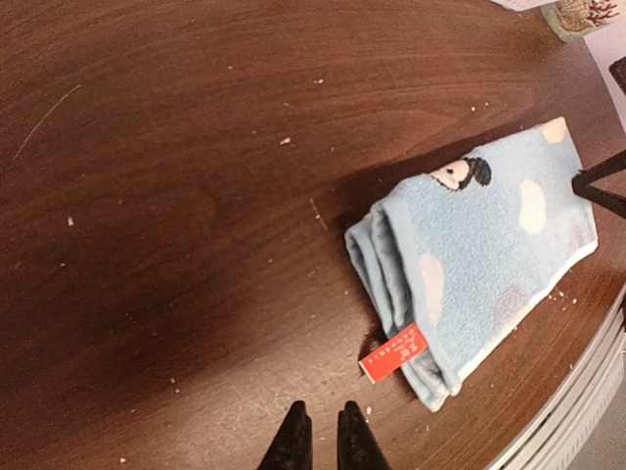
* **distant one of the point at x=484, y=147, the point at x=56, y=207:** The point at x=484, y=147.
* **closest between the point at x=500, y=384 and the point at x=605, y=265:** The point at x=500, y=384.
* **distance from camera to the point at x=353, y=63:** 19.4 cm.
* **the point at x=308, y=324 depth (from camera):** 16.9 cm.
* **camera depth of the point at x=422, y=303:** 16.9 cm.
